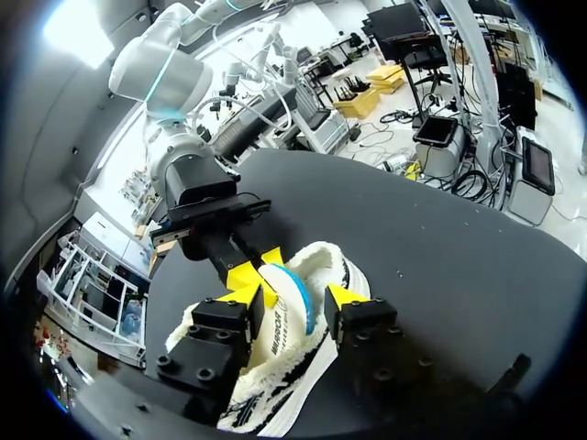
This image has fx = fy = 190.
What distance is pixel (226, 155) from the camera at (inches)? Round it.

45 in

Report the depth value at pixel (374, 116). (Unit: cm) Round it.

178 cm

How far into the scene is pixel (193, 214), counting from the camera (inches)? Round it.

6 in

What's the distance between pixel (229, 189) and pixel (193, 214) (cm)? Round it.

5 cm

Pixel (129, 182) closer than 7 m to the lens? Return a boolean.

true

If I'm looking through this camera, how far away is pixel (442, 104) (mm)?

726 mm

